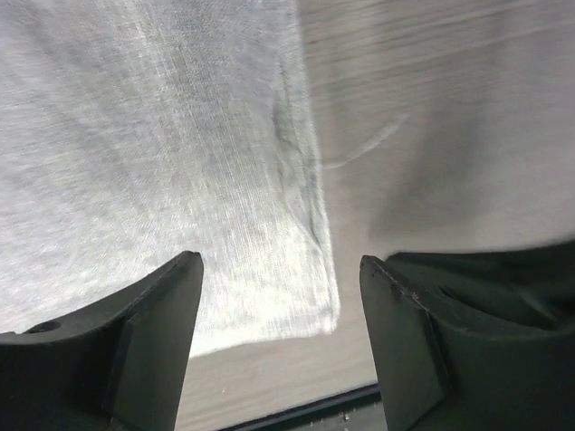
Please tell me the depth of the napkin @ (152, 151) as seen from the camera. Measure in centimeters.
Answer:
about 16.9 cm
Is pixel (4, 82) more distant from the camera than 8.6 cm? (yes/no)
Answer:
yes
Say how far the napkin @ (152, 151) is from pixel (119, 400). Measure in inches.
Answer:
about 4.7 in
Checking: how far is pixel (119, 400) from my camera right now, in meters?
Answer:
about 0.076 m
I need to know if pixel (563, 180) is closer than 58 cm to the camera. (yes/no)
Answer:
yes
